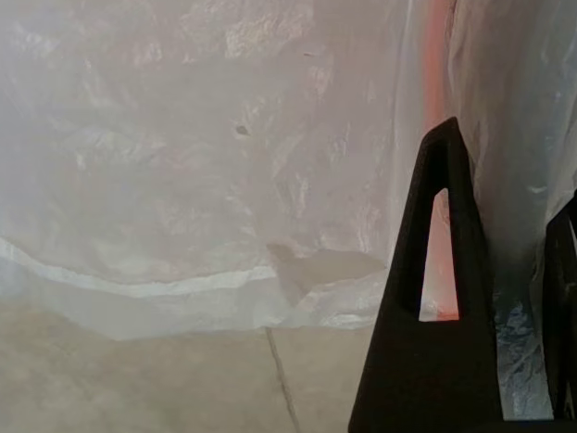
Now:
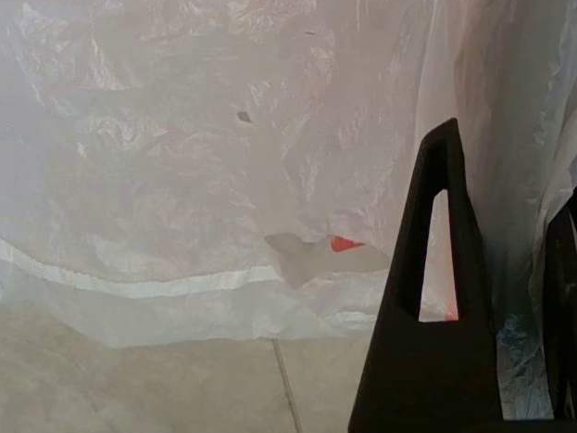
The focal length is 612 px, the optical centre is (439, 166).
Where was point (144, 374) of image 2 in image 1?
[136, 361]
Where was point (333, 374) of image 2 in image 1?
[323, 357]
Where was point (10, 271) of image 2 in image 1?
[10, 267]
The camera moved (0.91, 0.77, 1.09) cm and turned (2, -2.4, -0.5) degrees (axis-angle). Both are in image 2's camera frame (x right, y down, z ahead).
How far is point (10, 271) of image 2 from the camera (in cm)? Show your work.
Same point in image 1: (10, 267)
Lens distortion: small
Without the rotation = (10, 267) rotated by (-2, 2.4, 0.5) degrees = (44, 282)
Disparity in x = 44 - 10 = 34 px
Pixels from centre = 44 - 439 = -395 px
Depth = (focal length · move right - pixels from centre · move ahead) / disparity = (612 · 0.91 - (-395) · 1.09) / 34 = (556.92 - (-430.55)) / 34 = 987.47 / 34 = 29.0 cm
